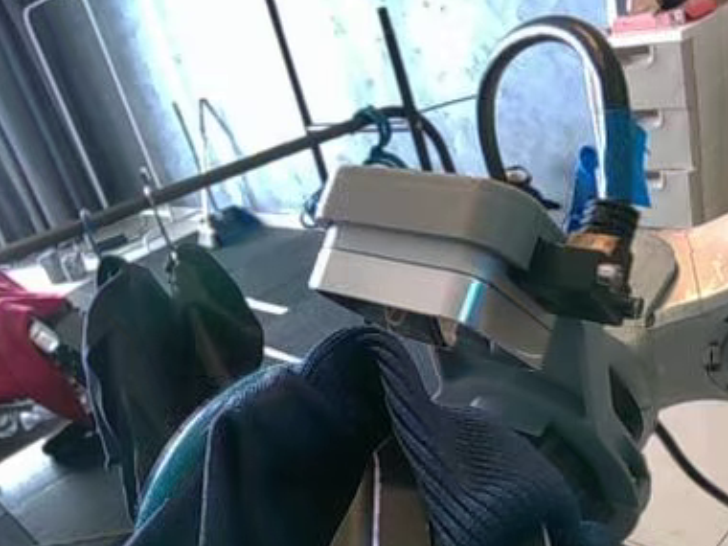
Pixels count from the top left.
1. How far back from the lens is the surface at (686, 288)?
25.7 centimeters
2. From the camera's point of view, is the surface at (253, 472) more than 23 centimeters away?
nope
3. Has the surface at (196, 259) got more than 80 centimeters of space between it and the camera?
yep
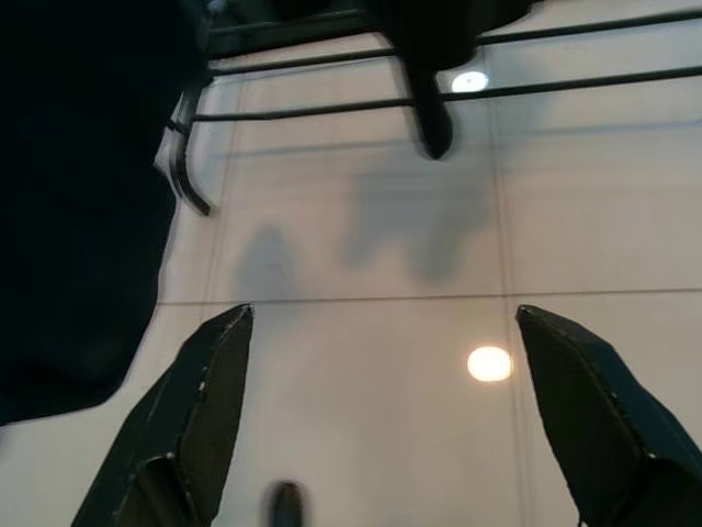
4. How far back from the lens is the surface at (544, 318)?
10.2 centimeters
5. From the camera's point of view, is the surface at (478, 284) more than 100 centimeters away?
nope
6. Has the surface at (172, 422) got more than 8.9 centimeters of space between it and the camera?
nope
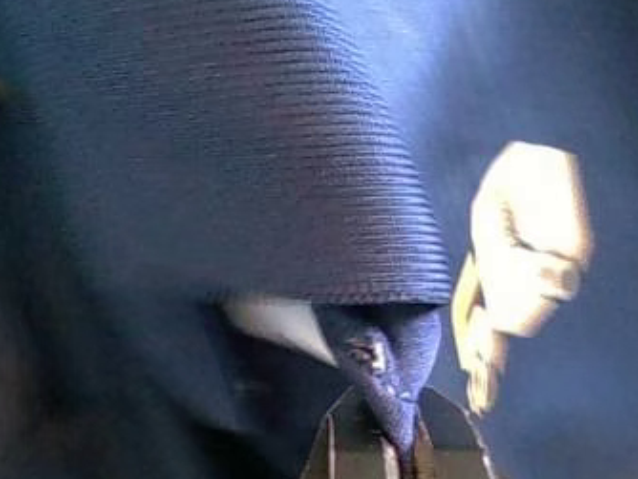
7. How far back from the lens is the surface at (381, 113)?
8.2 centimeters
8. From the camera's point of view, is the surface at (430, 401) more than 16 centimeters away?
nope
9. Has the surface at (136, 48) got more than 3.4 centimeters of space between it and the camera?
yep
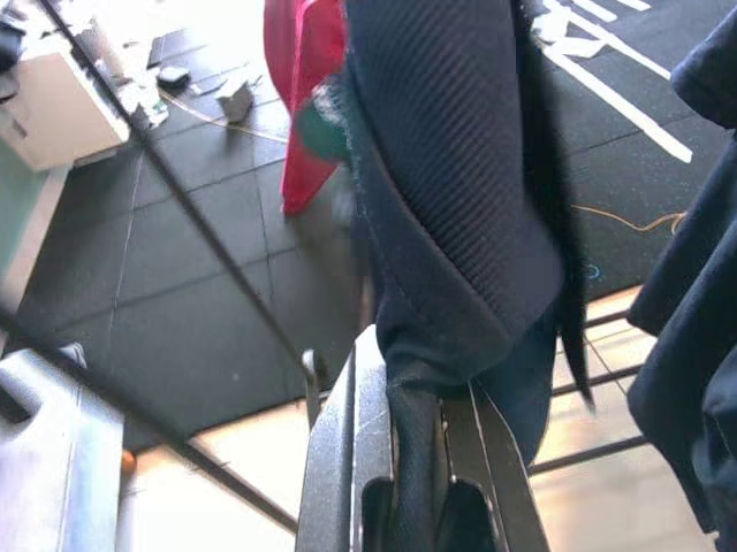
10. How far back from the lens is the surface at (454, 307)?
7.0 centimeters
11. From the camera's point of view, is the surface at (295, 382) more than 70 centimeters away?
yep
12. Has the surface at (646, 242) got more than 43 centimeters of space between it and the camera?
yep
